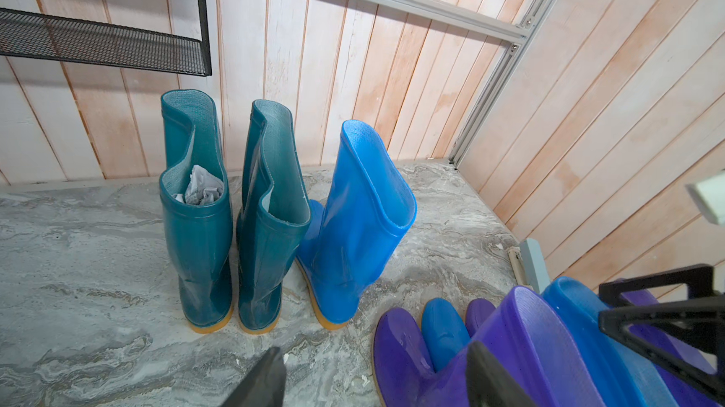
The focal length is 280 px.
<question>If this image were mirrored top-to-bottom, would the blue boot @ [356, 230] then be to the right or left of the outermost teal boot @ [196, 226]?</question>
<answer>right</answer>
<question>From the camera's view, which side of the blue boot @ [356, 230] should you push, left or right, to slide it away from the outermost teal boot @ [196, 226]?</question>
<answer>left</answer>
